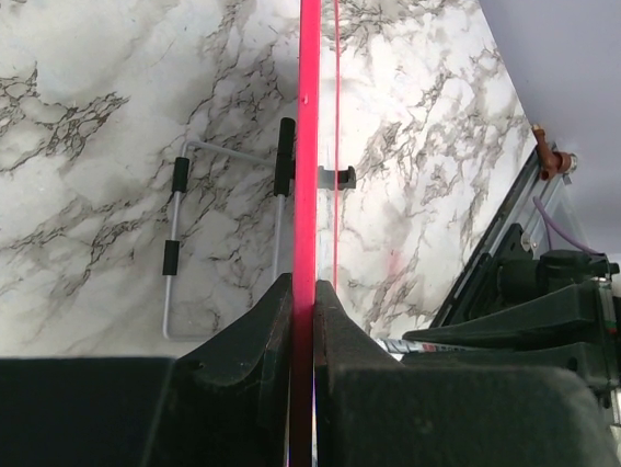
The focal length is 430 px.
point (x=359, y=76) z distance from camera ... 0.47 meters.
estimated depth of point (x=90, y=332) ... 0.29 meters.
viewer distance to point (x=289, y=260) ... 0.39 meters.
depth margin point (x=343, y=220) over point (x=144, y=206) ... 0.12 meters.
